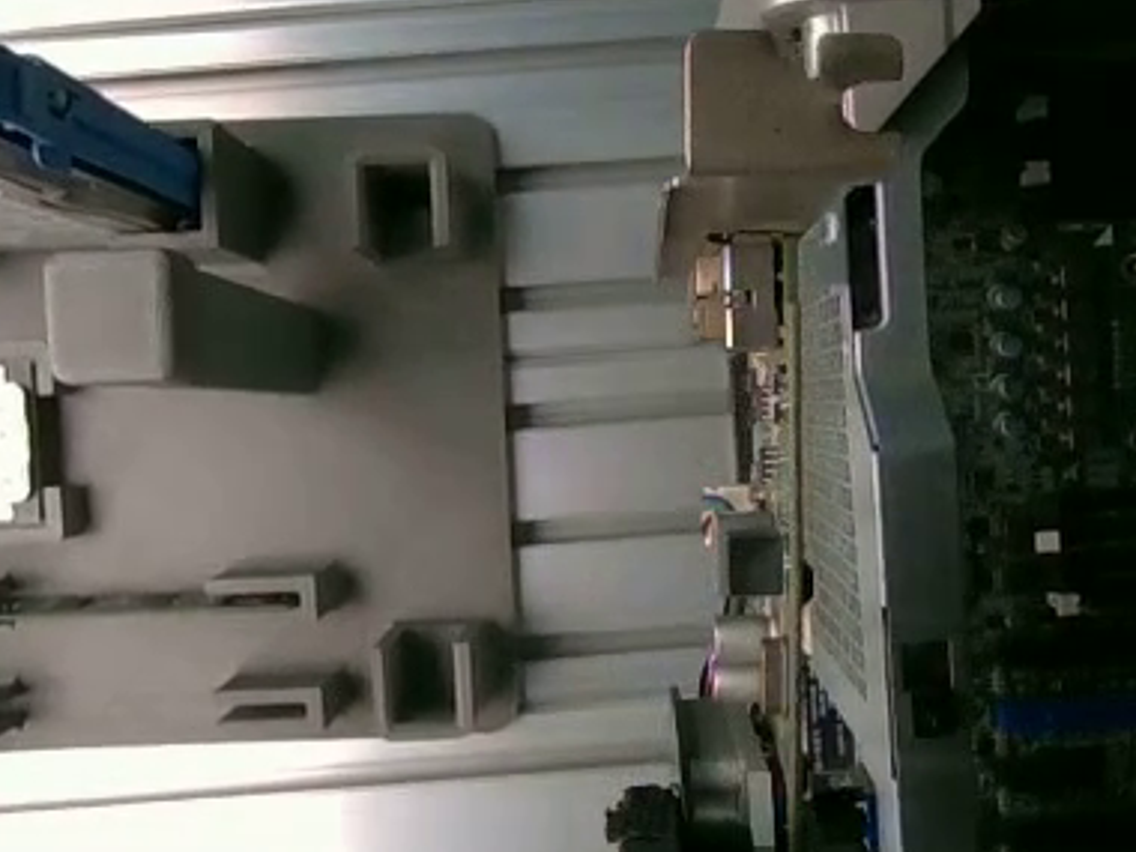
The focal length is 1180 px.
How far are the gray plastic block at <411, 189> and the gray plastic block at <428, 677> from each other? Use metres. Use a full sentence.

The vector from the gray plastic block at <411, 189> to the gray plastic block at <428, 677> has a length of 0.156 m.

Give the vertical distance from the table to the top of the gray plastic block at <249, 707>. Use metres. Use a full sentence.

The top of the gray plastic block at <249, 707> is 0.031 m above the table.

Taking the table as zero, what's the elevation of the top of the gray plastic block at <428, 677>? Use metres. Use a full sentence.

The top of the gray plastic block at <428, 677> is 0.045 m above the table.

